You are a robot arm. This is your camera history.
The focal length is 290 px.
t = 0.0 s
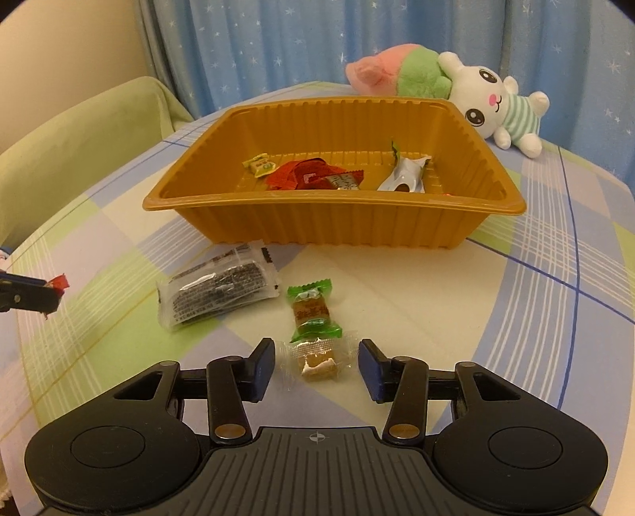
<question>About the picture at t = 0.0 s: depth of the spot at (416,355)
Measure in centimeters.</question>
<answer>16.6 centimeters</answer>
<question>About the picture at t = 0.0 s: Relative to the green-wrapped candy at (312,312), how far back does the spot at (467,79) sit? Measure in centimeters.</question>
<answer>14.0 centimeters</answer>
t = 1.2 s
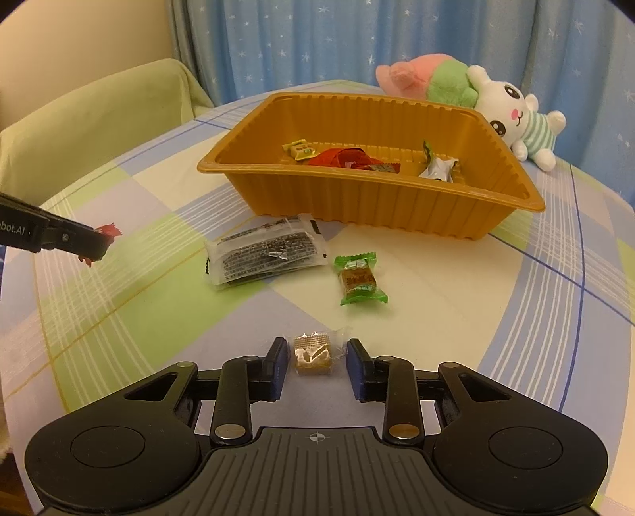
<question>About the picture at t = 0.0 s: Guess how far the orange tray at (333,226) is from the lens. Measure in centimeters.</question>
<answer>21.0 centimeters</answer>
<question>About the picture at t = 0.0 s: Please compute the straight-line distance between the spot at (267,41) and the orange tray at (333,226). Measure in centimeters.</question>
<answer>87.5 centimeters</answer>
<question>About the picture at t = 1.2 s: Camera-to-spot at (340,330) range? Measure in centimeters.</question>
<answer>18.3 centimeters</answer>
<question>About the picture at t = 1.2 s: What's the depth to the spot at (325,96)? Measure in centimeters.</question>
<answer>32.4 centimeters</answer>
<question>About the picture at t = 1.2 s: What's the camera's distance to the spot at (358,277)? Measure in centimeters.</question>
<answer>19.6 centimeters</answer>
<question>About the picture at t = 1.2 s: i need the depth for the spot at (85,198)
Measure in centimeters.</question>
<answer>31.5 centimeters</answer>
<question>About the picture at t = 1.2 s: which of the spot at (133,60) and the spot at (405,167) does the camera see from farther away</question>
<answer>the spot at (133,60)</answer>
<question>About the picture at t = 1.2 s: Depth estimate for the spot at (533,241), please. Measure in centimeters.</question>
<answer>23.9 centimeters</answer>
